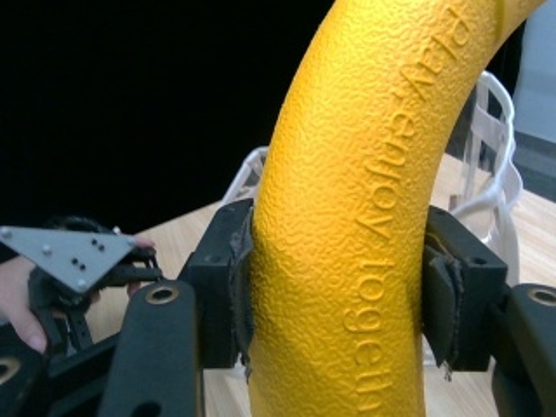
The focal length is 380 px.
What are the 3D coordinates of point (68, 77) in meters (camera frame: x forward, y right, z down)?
(0.961, -0.518, -0.326)

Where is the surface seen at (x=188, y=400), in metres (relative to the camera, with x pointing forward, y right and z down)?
(0.049, -0.011, 0.025)

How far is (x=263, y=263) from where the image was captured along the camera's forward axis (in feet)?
0.271

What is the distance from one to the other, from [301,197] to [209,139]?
1.129m

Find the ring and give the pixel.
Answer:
[357,216]

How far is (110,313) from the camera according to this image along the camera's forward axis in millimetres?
461

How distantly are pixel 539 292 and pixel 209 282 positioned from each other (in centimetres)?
6.1

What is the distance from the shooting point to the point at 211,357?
7.6 cm

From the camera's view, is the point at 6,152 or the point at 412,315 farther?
the point at 6,152

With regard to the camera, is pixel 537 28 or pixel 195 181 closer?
pixel 195 181

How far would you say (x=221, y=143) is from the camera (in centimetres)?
118.5

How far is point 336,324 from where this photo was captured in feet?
0.246

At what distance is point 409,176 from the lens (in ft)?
0.248

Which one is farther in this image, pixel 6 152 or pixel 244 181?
pixel 6 152

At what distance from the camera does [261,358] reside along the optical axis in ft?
0.274

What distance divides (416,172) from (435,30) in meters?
0.028

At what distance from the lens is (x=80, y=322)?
0.328 metres

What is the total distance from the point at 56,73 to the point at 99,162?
0.246 metres
